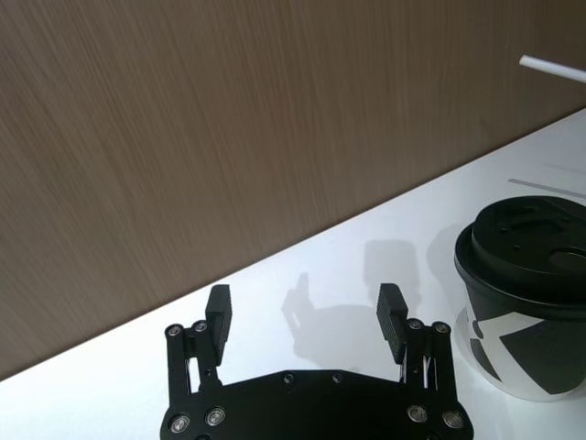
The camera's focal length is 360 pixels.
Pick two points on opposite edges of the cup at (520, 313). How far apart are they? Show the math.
Actual size: about 12.5 cm
Opposite edges: (520, 197), (520, 397)
Apparent size = 397 - 197 = 200 px
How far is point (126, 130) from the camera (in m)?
0.306
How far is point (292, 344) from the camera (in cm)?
30.3
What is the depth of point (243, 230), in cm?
39.6
